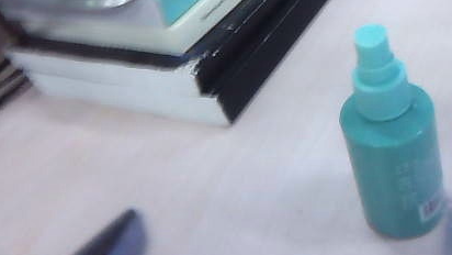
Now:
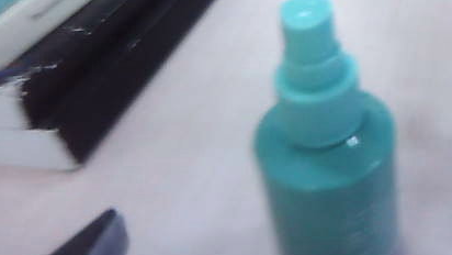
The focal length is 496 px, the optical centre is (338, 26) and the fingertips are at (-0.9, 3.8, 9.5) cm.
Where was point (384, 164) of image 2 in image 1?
[426, 133]
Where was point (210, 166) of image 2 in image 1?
[317, 129]
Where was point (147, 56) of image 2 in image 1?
[277, 46]
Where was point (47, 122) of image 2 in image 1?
[210, 92]
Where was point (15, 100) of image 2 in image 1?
[190, 77]
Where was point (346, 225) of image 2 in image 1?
[397, 173]
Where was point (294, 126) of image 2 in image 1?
[364, 107]
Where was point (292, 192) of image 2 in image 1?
[362, 149]
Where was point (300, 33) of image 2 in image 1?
[366, 49]
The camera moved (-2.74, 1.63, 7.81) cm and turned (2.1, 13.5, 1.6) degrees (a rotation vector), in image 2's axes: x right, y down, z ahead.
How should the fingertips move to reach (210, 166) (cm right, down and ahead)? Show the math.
In image 1: (317, 129)
Lens distortion: small
Corrected for the turn = (317, 129) rotated by (-2.1, -13.5, -1.6) degrees = (199, 155)
Disparity in x = 199 - 210 = -11 px
Pixels from centre = 199 - 338 = -139 px
Depth = (focal length * move right - pixels from centre * move ahead) / disparity = (496 * (-2.74) - (-139) * 7.81) / (-11) = (-1359.04 - (-1085.59)) / (-11) = -273.45 / (-11) = 24.9 cm
Right of the camera = (x - centre x) * depth / focal length = (210 - 338) * 24.9 / 496 = -6.4 cm
Down from the camera = (y - centre y) * depth / focal length = (166 - 26) * 24.9 / 496 = 7.0 cm
Offset = (right, down, depth) - fingertips = (-6.4, 7.0, 24.9) - (-0.9, 3.8, 9.5) = (-5.5, 3.2, 15.4) cm
Between the fingers? no
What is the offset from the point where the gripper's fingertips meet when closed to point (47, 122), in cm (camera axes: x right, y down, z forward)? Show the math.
In image 1: (210, 92)
Lens distortion: small
Corrected for the turn = (210, 92) rotated by (-2.1, -13.5, -1.6) degrees = (76, 124)
Disparity in x = 76 - 47 = 29 px
Pixels from centre = 76 - 338 = -262 px
Depth = (focal length * move right - pixels from centre * move ahead) / disparity = (496 * (-2.74) - (-262) * 7.81) / 29 = (-1359.04 - (-2046.22)) / 29 = 687.18 / 29 = 23.7 cm
Right of the camera ~ -13.7 cm
Down from the camera ~ 4.6 cm
Offset = (right, down, depth) - fingertips = (-13.7, 4.6, 23.7) - (-0.9, 3.8, 9.5) = (-12.8, 0.8, 14.2) cm
Between the fingers? no
